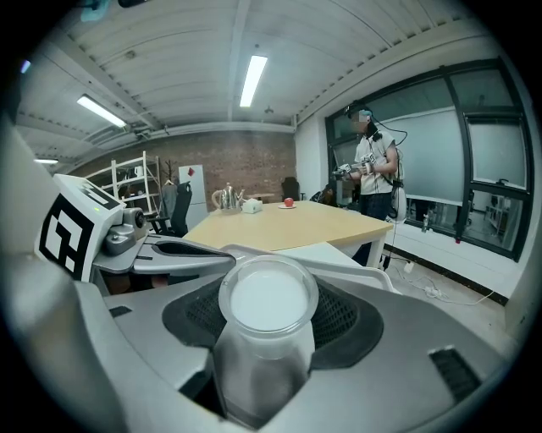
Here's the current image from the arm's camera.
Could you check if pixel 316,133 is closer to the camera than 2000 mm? no
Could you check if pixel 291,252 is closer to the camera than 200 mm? no
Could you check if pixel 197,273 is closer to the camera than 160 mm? yes
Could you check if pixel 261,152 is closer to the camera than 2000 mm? no
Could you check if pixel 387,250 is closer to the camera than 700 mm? no
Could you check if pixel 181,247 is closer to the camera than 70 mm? no
